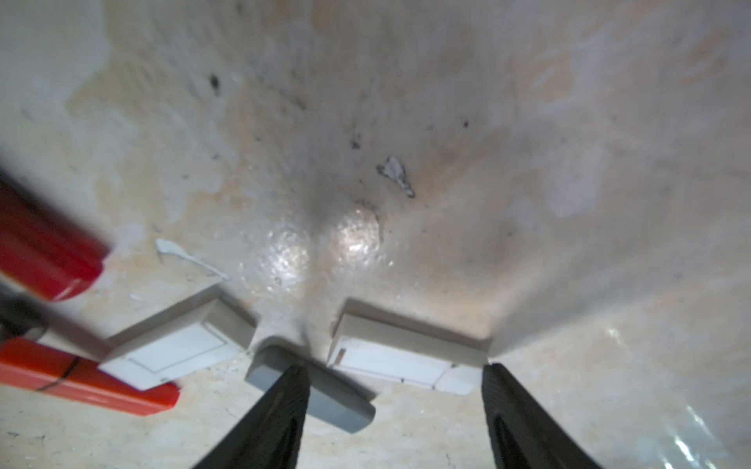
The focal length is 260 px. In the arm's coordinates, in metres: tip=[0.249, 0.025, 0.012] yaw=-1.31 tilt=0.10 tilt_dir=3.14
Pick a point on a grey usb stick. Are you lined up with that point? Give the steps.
Grey usb stick: pixel (345, 405)
Where the gripper would land: (384, 376)
Gap right in the picture ≈ -0.017 m
Gap up in the picture ≈ -0.020 m
Picture right, in the arm's axes = (cos(yaw), sin(yaw)) = (cos(-1.31), sin(-1.31)) = (0.258, -0.966)
Picture up, in the arm's axes = (-sin(yaw), cos(yaw)) = (0.966, 0.258)
Move = gap right × picture right + gap up × picture up = -0.017 × (0.258, -0.966) + (-0.020) × (0.966, 0.258) = (-0.024, 0.011) m
Target = tip + move = (0.249, 0.025) + (-0.024, 0.011) = (0.225, 0.036) m
Length of the move = √((-0.024)² + 0.011²) = 0.026 m
Lined up (within 0.02 m)? 0.026 ≥ 0.02, so no
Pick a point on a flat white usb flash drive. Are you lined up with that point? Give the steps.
Flat white usb flash drive: pixel (402, 359)
Where the gripper would land: (384, 376)
Gap right in the picture ≈ 0.006 m
Gap up in the picture ≈ 0.011 m
Picture right, in the arm's axes = (cos(yaw), sin(yaw)) = (cos(-1.31), sin(-1.31)) = (0.258, -0.966)
Picture up, in the arm's axes = (-sin(yaw), cos(yaw)) = (0.966, 0.258)
Move = gap right × picture right + gap up × picture up = 0.006 × (0.258, -0.966) + 0.011 × (0.966, 0.258) = (0.012, -0.003) m
Target = tip + move = (0.249, 0.025) + (0.012, -0.003) = (0.261, 0.022) m
Length of the move = √(0.012² + (-0.003)²) = 0.012 m
Lined up (within 0.02 m)? 0.012 < 0.02, so yes
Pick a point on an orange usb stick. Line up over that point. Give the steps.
Orange usb stick: pixel (81, 375)
Where the gripper would land: (384, 376)
Gap right in the picture ≈ -0.106 m
Gap up in the picture ≈ 0.005 m
Picture right, in the arm's axes = (cos(yaw), sin(yaw)) = (cos(-1.31), sin(-1.31)) = (0.258, -0.966)
Picture up, in the arm's axes = (-sin(yaw), cos(yaw)) = (0.966, 0.258)
Move = gap right × picture right + gap up × picture up = -0.106 × (0.258, -0.966) + 0.005 × (0.966, 0.258) = (-0.023, 0.104) m
Target = tip + move = (0.249, 0.025) + (-0.023, 0.104) = (0.226, 0.129) m
Length of the move = √((-0.023)² + 0.104²) = 0.107 m
Lined up before the move (within 0.02 m)? 0.107 ≥ 0.02, so no
